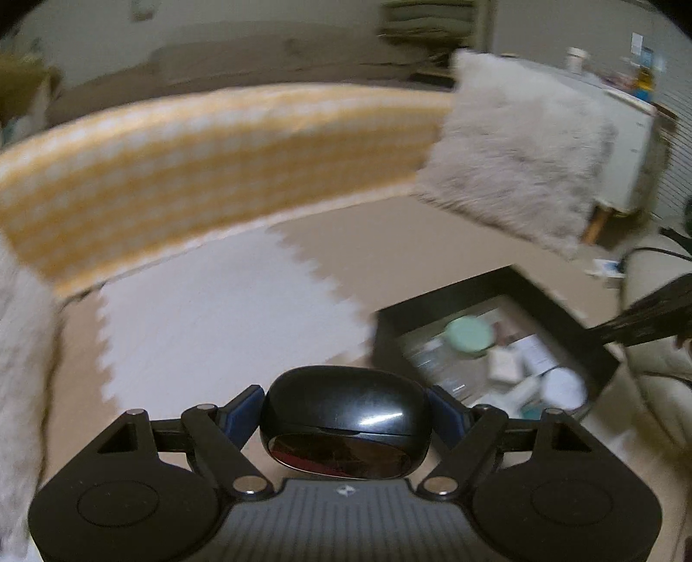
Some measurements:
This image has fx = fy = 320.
Looking at this photo, what's the depth of the spot at column 223, row 472? A rough figure will do. Answer: 6 cm
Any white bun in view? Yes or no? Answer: no
Give a pixel on the glossy black case, and its distance along the optical axis in cm. Answer: column 343, row 422, 11 cm
Has the spot at column 528, row 253 got more than 20 cm of space between it and the camera? Yes or no? Answer: yes
